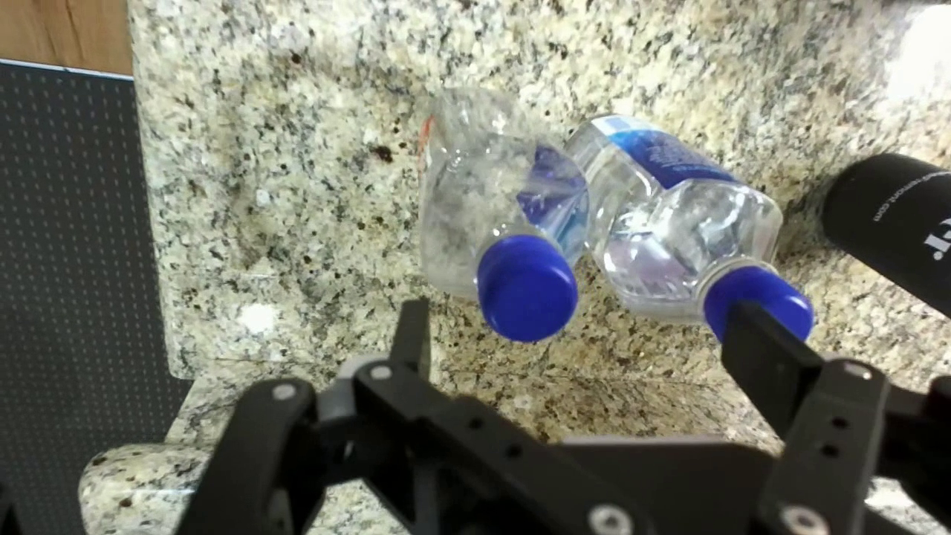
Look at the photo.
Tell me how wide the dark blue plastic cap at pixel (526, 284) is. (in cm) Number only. 2.9
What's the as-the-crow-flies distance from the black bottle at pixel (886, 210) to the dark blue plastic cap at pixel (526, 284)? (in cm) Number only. 28.2
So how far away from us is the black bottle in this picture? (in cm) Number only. 32.2
